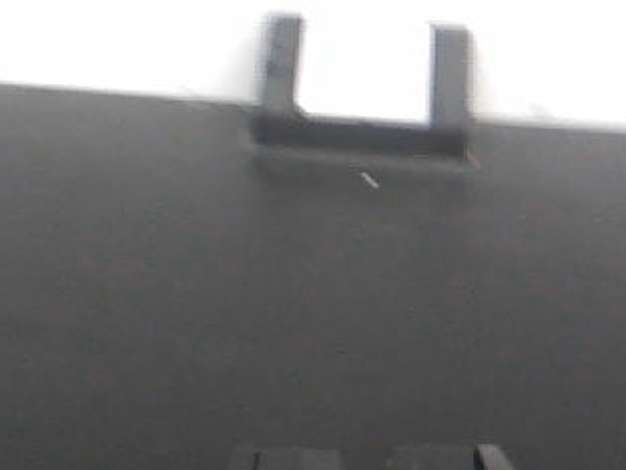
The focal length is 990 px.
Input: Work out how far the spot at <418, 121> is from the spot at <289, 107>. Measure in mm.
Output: Close to 88 millimeters.
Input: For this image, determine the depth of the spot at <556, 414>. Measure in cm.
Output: Roughly 42.5 centimeters from the viewpoint.
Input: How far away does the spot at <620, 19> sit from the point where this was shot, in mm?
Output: 702 millimeters or so.
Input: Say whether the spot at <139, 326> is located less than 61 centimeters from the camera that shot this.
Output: yep
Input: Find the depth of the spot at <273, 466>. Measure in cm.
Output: That's 11.1 centimeters.
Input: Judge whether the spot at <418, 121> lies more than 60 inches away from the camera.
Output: nope
